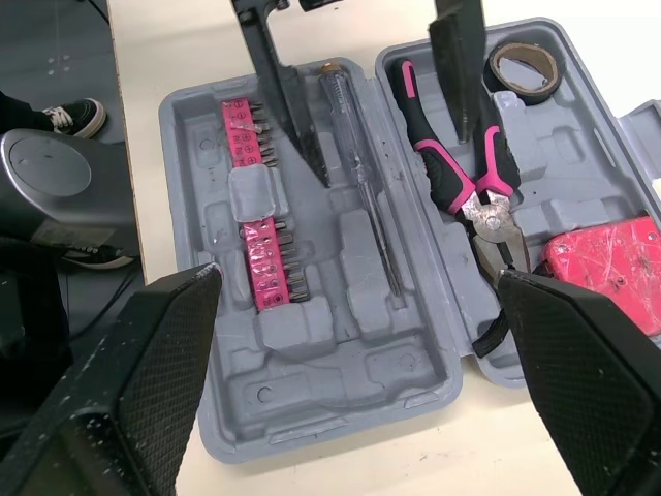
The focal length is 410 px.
13cm: is the black tape roll at (523, 68) farther than that from the camera? Answer in JSON.
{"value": true}
please estimate depth for the pink bit strip at (266, 267)
Answer in centimetres. Answer in JSON.
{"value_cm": 19.8}
How long would a straight line from point (368, 199) to the black tape roll at (523, 68) be, in centimetres? Answer in JSON.
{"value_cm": 13.2}
Can you measure point (340, 419) to point (395, 234), in centimetres? Answer in JSON.
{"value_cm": 9.0}
Verify: point (395, 234) has smaller depth from the camera than point (626, 327). Answer in JSON.
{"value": false}
What distance separates point (531, 251) from the pink bit strip at (266, 267), in centimetres? Answer in JSON.
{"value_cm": 13.7}
